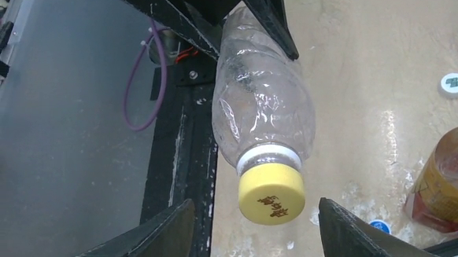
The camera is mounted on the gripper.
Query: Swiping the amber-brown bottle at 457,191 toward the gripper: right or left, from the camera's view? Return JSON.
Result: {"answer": "left"}
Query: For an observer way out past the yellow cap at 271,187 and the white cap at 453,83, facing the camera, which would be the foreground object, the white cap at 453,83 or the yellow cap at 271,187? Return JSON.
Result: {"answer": "the white cap"}
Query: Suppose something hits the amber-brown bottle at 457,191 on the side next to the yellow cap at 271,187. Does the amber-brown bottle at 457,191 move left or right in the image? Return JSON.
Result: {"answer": "right"}
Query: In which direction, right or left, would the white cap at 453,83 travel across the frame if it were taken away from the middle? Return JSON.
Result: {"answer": "right"}
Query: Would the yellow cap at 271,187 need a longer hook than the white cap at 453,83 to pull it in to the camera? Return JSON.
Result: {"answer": "no"}
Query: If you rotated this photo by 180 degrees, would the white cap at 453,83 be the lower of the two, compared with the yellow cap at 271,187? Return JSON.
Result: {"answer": "yes"}
